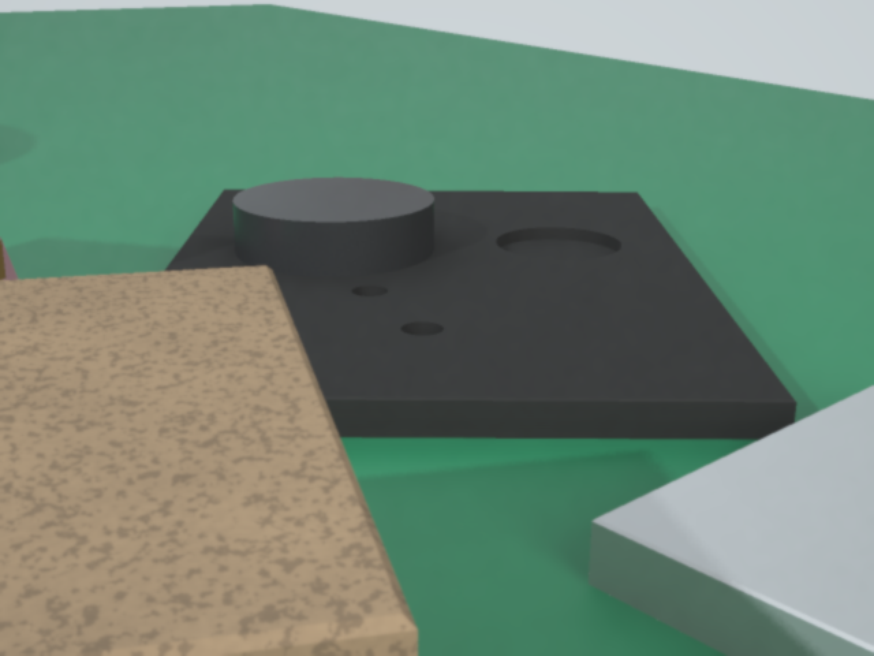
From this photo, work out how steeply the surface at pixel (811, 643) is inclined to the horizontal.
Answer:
~90 degrees
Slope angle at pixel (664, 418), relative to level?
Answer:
~90 degrees
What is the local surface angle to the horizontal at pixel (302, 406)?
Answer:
~0 degrees
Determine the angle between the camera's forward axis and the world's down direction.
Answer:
~71 degrees
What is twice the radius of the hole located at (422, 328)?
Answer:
~1.0 cm
